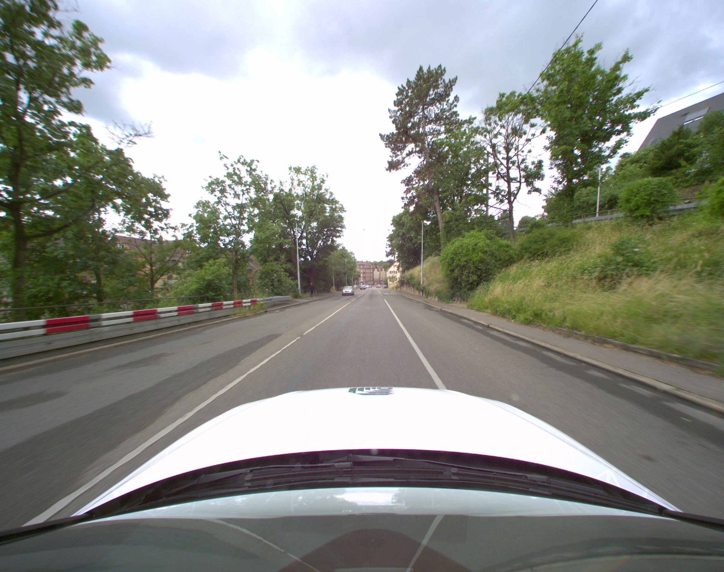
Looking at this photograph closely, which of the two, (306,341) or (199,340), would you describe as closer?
(306,341)

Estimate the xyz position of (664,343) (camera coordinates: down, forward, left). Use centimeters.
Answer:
(116, 533, -586)

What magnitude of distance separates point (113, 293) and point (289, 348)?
2226 centimetres

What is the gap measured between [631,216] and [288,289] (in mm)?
28573

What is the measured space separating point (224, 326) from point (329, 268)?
41.7 m

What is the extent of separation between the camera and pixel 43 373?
15.8 ft

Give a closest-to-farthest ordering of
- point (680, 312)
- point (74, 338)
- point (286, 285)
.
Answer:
point (680, 312) < point (74, 338) < point (286, 285)

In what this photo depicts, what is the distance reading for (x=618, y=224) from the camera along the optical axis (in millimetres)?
16345

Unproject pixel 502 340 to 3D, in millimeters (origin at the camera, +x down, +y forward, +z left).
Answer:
(1515, 7392, -3687)

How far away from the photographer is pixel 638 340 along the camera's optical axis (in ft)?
19.1

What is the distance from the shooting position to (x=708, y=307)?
606 cm

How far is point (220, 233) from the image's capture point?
69.5ft

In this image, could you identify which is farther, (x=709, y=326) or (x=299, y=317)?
(x=299, y=317)

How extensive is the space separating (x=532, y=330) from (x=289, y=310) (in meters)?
13.2

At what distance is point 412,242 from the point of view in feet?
164

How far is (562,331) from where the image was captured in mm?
7868

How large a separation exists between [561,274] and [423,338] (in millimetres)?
11531

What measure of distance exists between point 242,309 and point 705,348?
15969 millimetres

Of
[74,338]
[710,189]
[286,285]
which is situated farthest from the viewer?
[286,285]

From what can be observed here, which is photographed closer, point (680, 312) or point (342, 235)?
point (680, 312)

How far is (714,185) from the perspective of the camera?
1161 cm

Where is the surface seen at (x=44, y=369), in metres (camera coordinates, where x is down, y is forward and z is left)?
(1.57, 5.06, 6.02)

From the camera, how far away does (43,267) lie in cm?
1762
